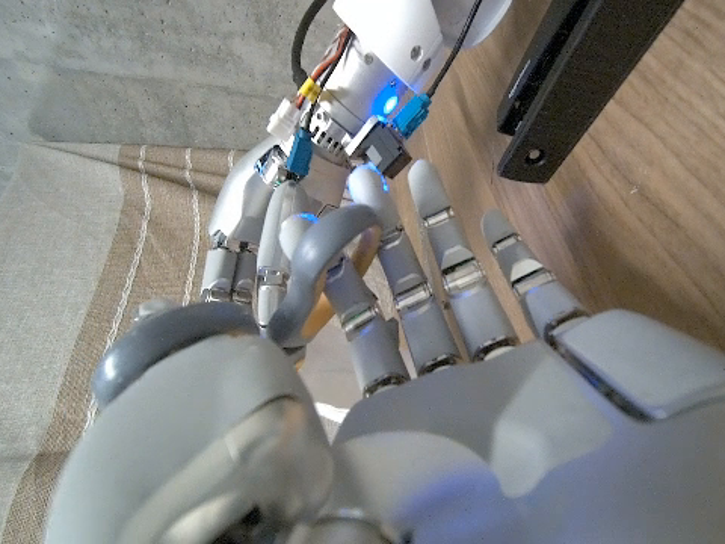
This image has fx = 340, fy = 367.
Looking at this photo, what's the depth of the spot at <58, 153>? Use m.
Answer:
approx. 0.898 meters
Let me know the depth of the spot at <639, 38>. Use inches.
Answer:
approx. 5.7 inches
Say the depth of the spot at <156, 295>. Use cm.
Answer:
approx. 70.7 centimeters
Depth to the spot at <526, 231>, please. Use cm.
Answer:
approx. 24.4 centimeters
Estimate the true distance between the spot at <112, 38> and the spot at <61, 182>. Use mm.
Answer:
approx. 316 millimeters
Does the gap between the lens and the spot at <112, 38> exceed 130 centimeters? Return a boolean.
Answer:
false
